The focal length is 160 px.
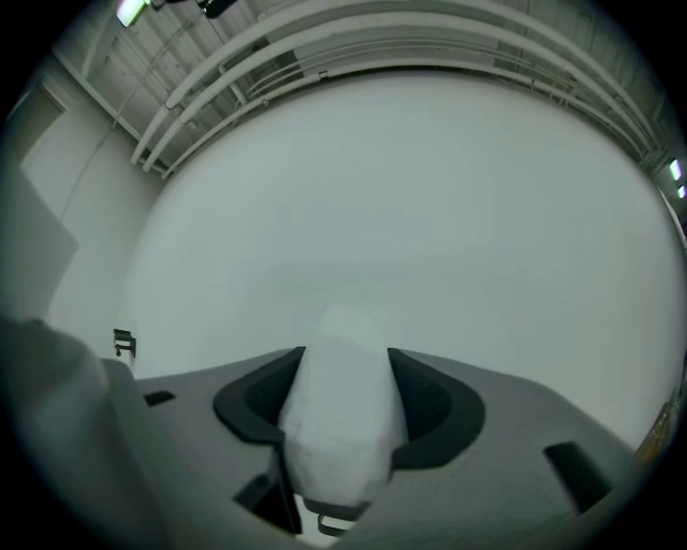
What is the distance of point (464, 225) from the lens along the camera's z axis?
23.6 cm

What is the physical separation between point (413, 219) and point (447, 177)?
0.459ft

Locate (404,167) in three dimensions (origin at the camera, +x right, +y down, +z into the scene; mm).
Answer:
(133, -233, 310)

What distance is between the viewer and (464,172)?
0.269 m

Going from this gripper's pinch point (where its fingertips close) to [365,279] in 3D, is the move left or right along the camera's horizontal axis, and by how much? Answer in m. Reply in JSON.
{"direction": "right", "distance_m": 0.040}

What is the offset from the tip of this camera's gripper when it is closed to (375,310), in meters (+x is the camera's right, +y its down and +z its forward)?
(0.052, 0.003, 0.122)

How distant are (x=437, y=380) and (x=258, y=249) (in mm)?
372

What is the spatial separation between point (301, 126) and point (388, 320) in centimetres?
77.9

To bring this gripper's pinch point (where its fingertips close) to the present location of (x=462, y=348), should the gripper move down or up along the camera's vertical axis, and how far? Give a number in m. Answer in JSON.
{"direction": "down", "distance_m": 0.051}

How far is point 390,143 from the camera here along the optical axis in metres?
0.349

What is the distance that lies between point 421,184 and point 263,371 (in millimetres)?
368

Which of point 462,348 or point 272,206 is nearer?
point 462,348

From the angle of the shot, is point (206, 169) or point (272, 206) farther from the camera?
point (206, 169)

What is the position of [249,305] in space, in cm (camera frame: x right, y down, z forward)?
(-18.6, 6.5, 28.9)

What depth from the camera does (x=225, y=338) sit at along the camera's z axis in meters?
0.279

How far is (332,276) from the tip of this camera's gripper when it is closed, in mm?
165

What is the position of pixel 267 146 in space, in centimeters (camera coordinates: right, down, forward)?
(-31.6, -52.2, 53.5)

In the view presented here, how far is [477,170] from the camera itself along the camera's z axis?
0.263 m

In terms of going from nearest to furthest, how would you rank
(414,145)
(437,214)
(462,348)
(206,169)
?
(462,348)
(437,214)
(414,145)
(206,169)

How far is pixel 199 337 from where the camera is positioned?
30.2 centimetres

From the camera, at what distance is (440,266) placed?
0.738 ft

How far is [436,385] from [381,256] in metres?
0.209

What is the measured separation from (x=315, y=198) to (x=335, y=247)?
143mm

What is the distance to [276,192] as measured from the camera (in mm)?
388

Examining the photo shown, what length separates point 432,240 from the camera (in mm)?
242

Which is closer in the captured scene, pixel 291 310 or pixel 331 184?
pixel 291 310

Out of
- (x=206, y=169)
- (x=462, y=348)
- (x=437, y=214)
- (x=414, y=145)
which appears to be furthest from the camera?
(x=206, y=169)
